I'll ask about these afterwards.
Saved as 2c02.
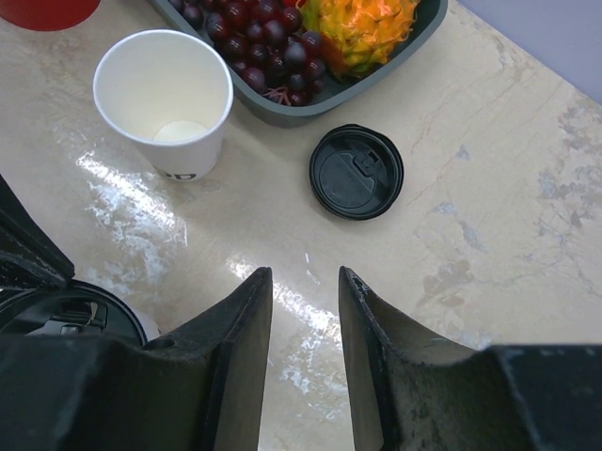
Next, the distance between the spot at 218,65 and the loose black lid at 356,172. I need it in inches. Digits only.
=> 6.4
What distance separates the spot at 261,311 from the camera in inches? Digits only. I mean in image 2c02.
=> 4.4
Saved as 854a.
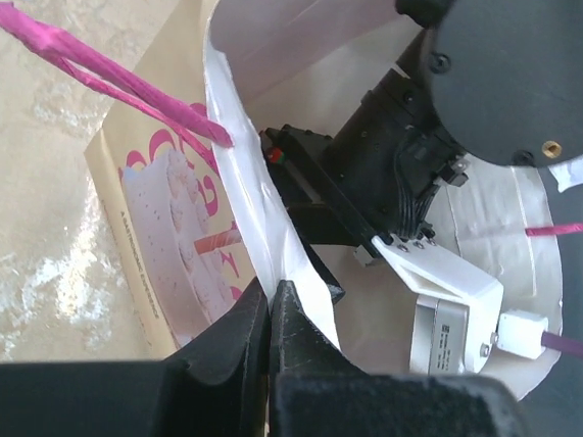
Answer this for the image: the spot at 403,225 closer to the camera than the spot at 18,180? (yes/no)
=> Yes.
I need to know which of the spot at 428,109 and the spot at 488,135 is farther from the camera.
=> spot at 428,109
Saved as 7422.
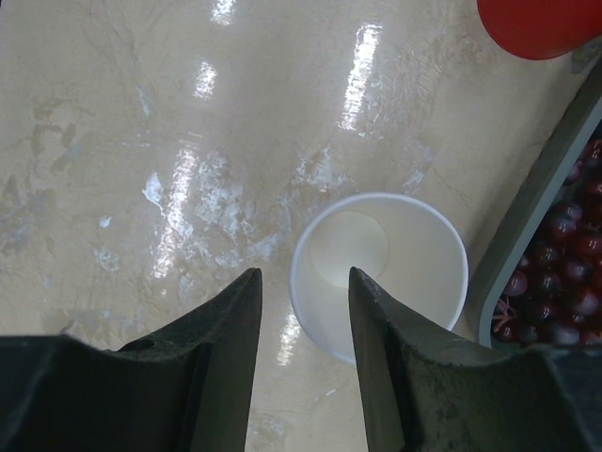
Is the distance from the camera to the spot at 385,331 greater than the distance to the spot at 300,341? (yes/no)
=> No.
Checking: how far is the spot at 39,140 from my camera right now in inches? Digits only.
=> 11.4
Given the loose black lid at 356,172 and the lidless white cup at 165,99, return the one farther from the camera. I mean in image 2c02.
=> loose black lid
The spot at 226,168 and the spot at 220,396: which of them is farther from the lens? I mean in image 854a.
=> spot at 226,168
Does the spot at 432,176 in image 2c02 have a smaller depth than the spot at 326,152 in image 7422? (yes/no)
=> No.
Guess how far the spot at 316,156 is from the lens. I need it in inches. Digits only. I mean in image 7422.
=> 11.8
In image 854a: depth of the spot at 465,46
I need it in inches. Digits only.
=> 4.8
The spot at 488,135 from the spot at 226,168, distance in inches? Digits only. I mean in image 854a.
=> 3.4
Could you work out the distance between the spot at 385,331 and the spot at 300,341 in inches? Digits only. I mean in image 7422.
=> 9.6
